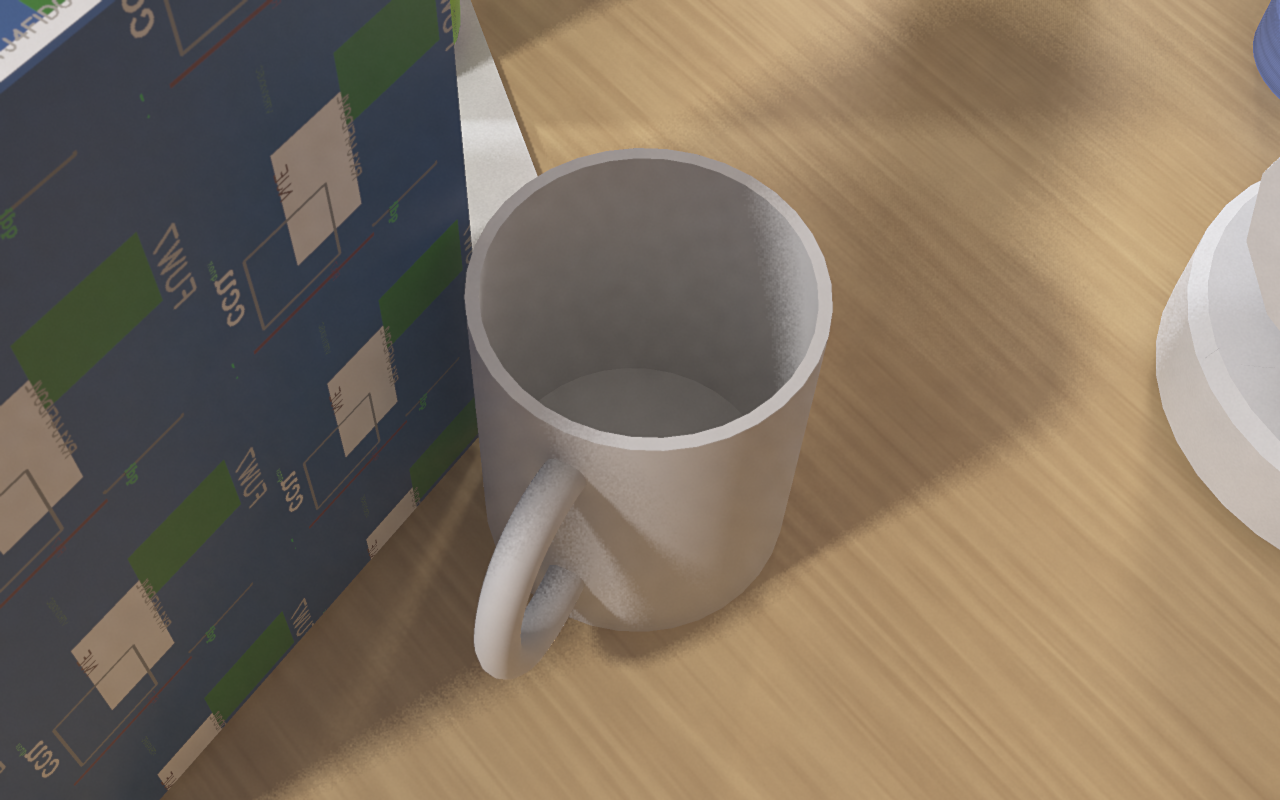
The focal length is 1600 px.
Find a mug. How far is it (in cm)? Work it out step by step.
Location: (636, 349)
Opposite edges: (644, 148), (657, 629)
Apparent size = sqrt((657 - 644)^2 + (629 - 148)^2) = 481 px
Physical size: about 11.9 cm
Distance = focal length * physical size / apparent size = 1600 * 11.9 / 481 = 39.6 cm
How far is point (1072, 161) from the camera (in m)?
0.486
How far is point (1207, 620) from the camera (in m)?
0.409
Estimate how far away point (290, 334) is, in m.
0.309
